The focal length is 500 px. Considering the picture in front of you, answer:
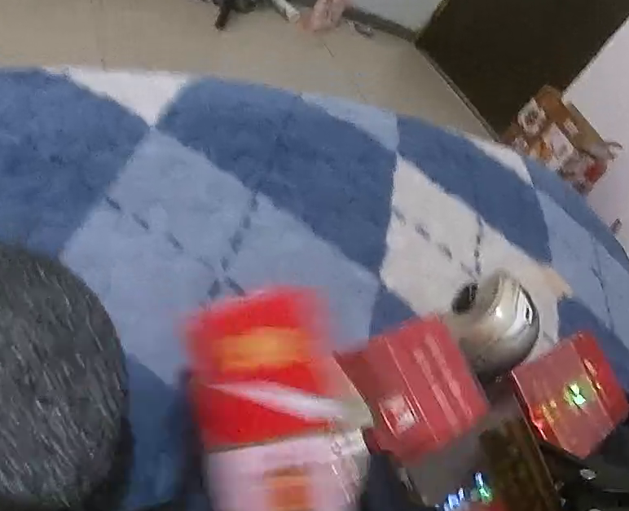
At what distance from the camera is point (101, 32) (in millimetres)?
1135

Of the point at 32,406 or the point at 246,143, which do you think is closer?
the point at 32,406

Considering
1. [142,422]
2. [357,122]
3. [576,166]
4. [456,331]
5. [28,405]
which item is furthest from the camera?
[576,166]

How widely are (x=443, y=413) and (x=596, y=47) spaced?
164.9 cm

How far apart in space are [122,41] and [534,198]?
1150mm

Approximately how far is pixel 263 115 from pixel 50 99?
0.327 feet

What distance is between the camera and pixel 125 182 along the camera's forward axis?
0.176m

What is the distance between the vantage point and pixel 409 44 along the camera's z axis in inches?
81.43

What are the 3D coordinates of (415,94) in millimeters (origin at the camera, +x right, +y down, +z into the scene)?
(360, -583, 1710)

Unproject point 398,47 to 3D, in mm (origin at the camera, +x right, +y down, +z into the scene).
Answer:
(356, -881, 1971)

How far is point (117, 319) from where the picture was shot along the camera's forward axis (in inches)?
5.64

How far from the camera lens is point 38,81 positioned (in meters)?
0.190

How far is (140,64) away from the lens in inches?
43.77

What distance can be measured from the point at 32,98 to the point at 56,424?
6.29 inches

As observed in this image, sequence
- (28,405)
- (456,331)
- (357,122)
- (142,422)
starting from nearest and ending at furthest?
(28,405) → (142,422) → (456,331) → (357,122)

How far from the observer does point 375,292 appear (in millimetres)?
200

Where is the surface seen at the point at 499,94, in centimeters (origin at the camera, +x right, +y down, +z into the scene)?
(67.9, -61.7, 171.8)

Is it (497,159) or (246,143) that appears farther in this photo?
(497,159)

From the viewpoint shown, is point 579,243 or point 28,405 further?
point 579,243

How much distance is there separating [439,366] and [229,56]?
1.316 metres

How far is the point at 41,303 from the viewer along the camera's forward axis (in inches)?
3.59

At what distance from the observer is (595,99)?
134.4cm
